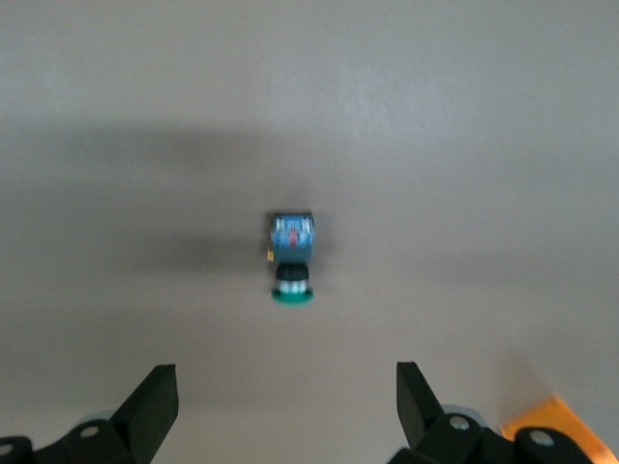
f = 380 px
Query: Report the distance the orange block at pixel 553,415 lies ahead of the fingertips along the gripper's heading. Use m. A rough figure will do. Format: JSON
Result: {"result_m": 0.20}
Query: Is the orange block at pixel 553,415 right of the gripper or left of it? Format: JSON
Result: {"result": "right"}
